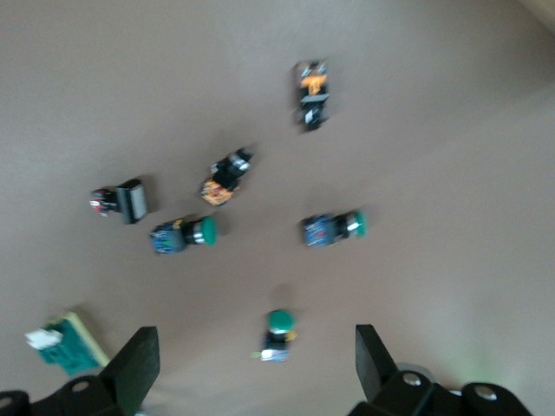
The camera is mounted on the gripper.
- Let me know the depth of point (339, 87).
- 401 mm
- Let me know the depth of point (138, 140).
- 410 mm
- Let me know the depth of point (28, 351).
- 518 mm
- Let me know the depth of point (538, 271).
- 517 mm
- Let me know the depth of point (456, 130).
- 427 mm
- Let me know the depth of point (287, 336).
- 515 mm
